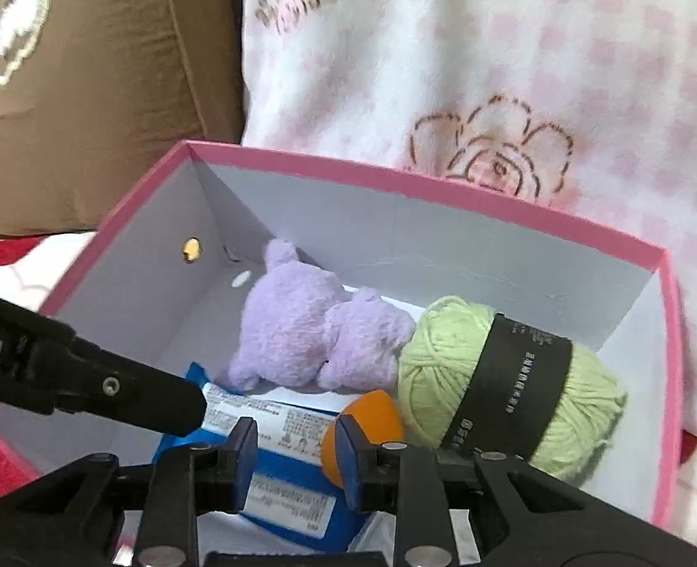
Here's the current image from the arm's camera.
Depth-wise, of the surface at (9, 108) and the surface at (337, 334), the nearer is the surface at (337, 334).
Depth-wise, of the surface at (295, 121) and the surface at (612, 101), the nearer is the surface at (612, 101).
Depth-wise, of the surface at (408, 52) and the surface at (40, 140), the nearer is the surface at (408, 52).
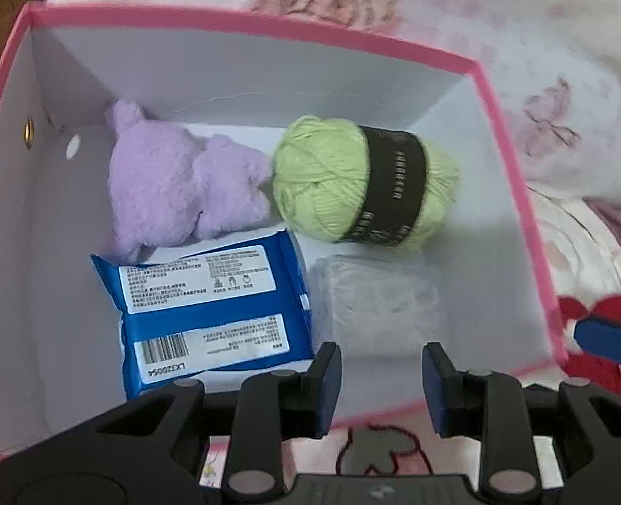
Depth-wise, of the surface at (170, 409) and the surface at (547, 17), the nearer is the surface at (170, 409).
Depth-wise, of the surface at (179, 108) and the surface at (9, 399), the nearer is the surface at (9, 399).
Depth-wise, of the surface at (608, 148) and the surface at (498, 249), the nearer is the surface at (498, 249).
